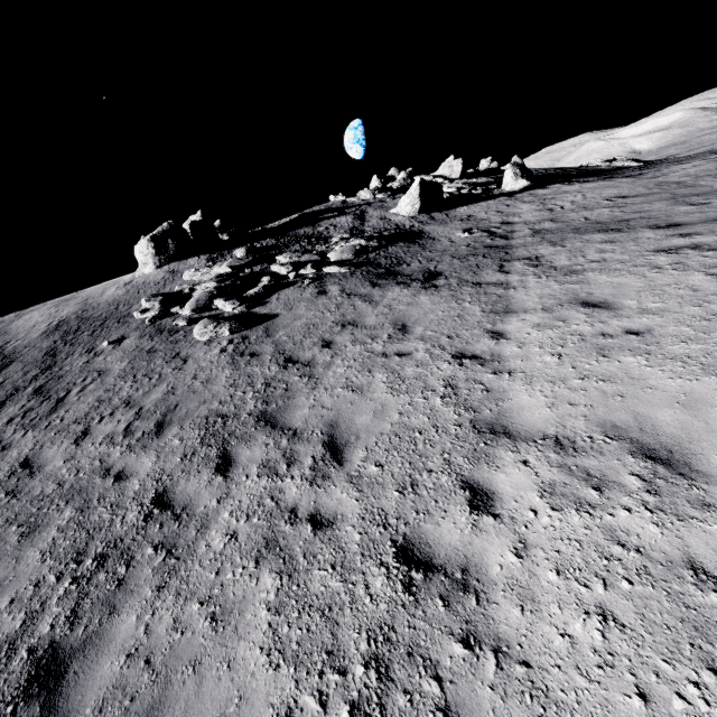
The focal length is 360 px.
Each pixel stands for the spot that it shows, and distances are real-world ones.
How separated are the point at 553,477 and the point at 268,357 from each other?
7048mm

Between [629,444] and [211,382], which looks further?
[211,382]

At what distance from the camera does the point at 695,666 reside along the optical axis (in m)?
2.47

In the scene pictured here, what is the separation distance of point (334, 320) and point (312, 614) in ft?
25.7

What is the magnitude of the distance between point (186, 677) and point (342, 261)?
47.0 feet

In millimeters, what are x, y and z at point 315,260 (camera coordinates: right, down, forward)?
(-2000, -4546, 16625)

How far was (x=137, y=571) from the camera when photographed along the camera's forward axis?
4652 mm

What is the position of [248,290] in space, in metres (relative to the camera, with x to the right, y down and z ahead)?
(-4.57, -2.81, 14.86)

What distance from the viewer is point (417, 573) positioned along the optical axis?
3691 millimetres

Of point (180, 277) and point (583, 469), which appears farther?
point (180, 277)

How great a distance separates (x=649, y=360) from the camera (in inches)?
205

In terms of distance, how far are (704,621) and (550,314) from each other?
5.80 m

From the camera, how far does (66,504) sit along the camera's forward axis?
240 inches

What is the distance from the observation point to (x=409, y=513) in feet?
14.2

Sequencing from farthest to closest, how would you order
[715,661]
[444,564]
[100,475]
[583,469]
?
[100,475]
[583,469]
[444,564]
[715,661]

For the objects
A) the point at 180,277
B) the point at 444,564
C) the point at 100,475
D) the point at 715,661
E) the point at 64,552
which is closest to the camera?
the point at 715,661

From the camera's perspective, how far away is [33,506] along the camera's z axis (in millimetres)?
6219

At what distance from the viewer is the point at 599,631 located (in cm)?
281

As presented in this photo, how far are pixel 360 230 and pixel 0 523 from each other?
1864cm

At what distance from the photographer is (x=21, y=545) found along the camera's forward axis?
18.0 ft

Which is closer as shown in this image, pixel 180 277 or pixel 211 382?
pixel 211 382

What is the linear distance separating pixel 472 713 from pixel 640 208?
50.4 feet

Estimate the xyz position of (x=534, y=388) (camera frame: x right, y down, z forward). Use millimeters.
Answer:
(2740, 461, 5566)
